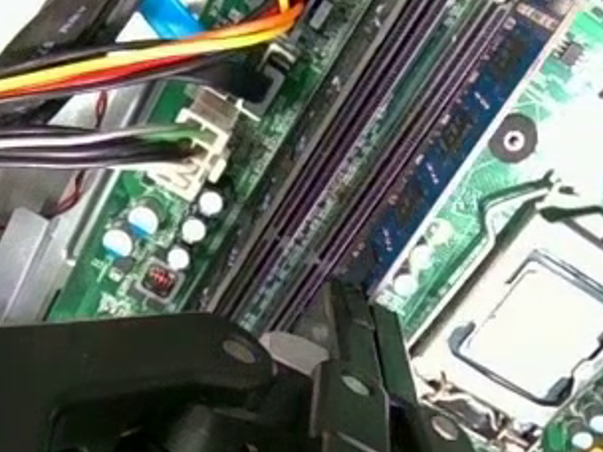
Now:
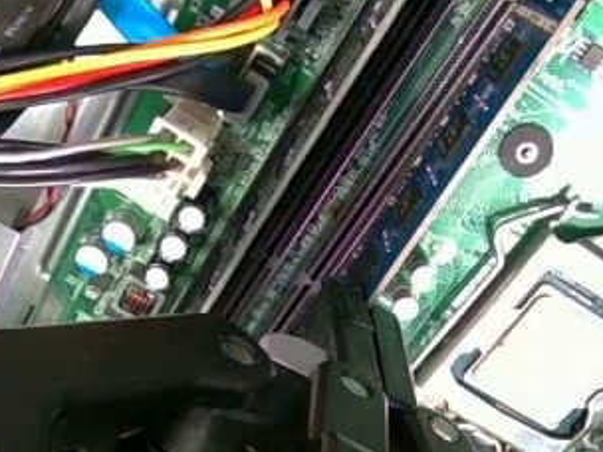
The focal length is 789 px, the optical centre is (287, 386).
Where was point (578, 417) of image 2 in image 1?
[565, 385]
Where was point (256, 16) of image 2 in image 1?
[275, 16]
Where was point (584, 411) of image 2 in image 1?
[570, 379]
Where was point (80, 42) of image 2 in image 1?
[120, 39]
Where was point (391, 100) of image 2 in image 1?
[391, 93]
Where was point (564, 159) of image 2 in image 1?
[547, 146]
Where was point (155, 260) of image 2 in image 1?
[176, 242]
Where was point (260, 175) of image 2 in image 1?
[273, 163]
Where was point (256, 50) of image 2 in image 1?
[271, 48]
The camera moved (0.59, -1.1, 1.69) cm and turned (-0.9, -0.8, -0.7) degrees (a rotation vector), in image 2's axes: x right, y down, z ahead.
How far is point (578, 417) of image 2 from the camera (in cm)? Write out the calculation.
Same point in image 1: (565, 385)
Lens distortion: small
Corrected for the turn = (565, 385) rotated by (0.9, 0.8, 0.7) degrees = (578, 376)
Shift in y = 376 - 417 = -41 px
Pixels from centre = 376 - 386 = -10 px
Depth = (focal length · move down - pixels from centre · move ahead) / shift = (789 · (-1.1) - (-10) · 1.69) / (-41) = (-867.9 - (-16.9)) / (-41) = -851 / (-41) = 20.8 cm
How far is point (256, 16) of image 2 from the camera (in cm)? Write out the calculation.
Same point in image 1: (275, 16)
Lens distortion: small
Corrected for the turn = (275, 16) rotated by (0.9, 0.8, 0.7) degrees = (291, 1)
Shift in x = 291 - 256 = 35 px
Pixels from centre = 291 - 287 = 4 px
Depth = (focal length · move right - pixels from centre · move ahead) / shift = (789 · 0.59 - 4 · 1.69) / 35 = (465.51 - 6.76) / 35 = 458.75 / 35 = 13.1 cm
